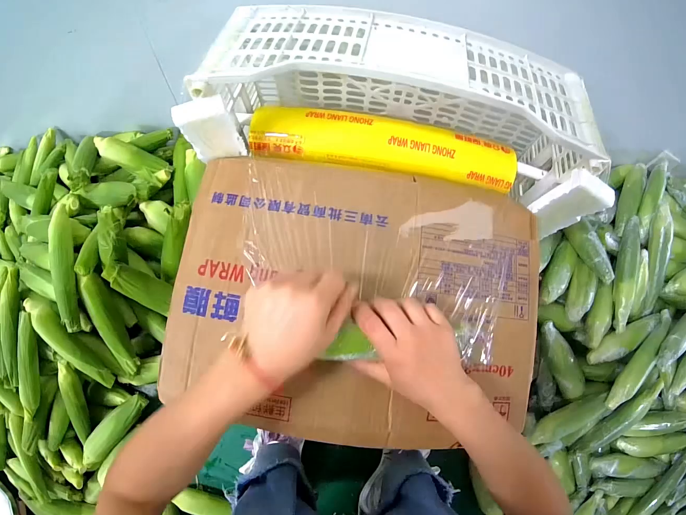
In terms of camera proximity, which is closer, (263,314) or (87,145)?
(263,314)

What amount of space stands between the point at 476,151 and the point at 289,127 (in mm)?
284

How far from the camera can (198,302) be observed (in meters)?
0.363

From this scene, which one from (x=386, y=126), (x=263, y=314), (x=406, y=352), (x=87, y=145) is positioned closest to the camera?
(x=263, y=314)

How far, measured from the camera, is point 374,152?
1.495ft

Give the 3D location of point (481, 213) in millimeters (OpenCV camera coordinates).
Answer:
(192, -63, 420)

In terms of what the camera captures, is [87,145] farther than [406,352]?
Yes

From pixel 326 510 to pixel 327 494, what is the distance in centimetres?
4.1

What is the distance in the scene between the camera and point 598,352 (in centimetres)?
46.9

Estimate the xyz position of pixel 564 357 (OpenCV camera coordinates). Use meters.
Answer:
(0.420, 0.183, 0.487)

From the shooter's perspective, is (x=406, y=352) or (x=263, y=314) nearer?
(x=263, y=314)

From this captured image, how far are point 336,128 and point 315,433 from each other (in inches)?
16.22

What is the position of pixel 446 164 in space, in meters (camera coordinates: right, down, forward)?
(0.151, -0.140, 0.450)

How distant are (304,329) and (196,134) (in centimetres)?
28.0

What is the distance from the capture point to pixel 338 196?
420mm

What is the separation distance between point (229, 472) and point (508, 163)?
77.9 cm

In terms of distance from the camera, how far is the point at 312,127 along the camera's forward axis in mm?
456

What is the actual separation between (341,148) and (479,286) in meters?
0.276

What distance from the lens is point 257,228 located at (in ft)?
1.311

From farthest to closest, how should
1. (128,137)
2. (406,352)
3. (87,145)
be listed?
(128,137)
(87,145)
(406,352)

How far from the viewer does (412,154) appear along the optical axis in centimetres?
44.9

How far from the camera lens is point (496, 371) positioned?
1.197 feet

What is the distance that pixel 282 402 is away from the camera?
33.5cm
